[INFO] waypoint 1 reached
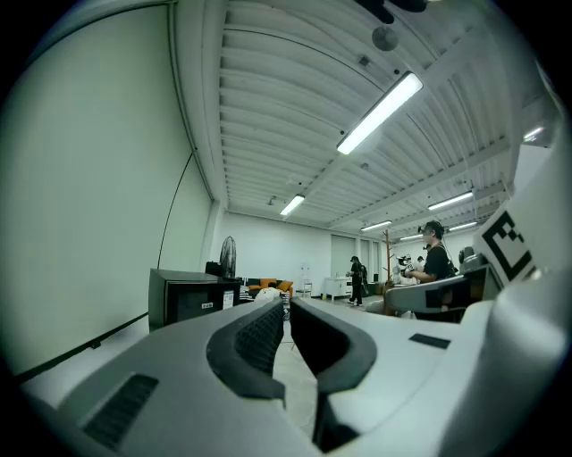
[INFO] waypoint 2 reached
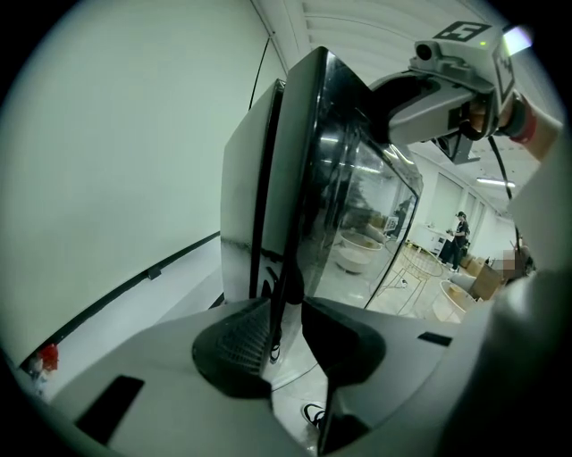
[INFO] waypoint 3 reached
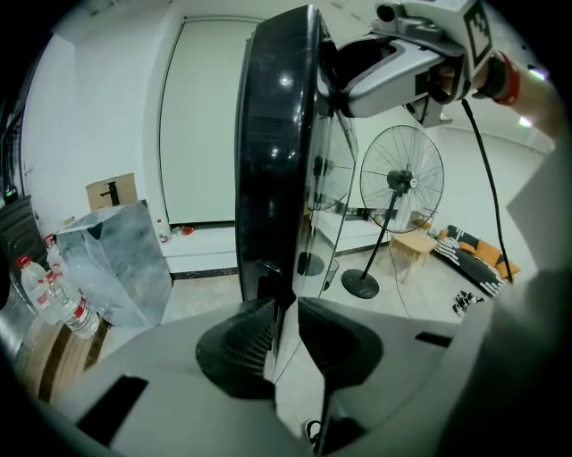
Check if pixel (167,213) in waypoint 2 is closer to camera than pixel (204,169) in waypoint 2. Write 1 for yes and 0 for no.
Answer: 1
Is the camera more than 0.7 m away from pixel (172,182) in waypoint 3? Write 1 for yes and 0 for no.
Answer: 1
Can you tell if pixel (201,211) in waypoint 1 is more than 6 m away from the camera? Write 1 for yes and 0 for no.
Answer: 0
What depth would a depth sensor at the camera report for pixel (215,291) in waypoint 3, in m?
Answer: 1.10
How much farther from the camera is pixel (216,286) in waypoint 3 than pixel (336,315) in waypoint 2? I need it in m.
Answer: 1.07
